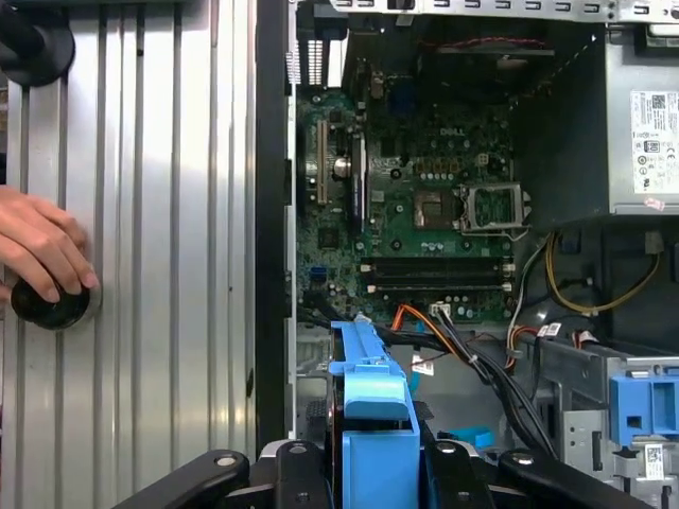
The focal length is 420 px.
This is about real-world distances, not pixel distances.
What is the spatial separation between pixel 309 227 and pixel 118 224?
0.207 m

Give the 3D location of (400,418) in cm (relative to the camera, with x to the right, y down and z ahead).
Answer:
(1.8, 4.5, 11.8)

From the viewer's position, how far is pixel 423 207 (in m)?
0.442

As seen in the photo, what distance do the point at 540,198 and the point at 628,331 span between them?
16.0 cm

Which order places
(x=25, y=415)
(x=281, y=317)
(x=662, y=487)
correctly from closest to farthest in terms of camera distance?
(x=281, y=317), (x=662, y=487), (x=25, y=415)

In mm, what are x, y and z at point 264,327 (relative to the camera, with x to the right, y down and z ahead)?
(-47, 44, 276)

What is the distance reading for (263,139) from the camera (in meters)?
0.281

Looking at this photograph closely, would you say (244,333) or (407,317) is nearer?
(407,317)

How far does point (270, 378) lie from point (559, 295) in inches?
12.04

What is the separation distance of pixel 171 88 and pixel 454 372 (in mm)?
431

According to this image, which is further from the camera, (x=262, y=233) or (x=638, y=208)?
(x=638, y=208)

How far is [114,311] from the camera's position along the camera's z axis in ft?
1.457

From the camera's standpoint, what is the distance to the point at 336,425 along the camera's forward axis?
0.123m

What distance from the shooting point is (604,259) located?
17.96 inches

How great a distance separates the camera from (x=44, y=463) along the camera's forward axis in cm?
43.0

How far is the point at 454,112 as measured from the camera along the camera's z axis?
44.9cm

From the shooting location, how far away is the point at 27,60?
43.8 centimetres
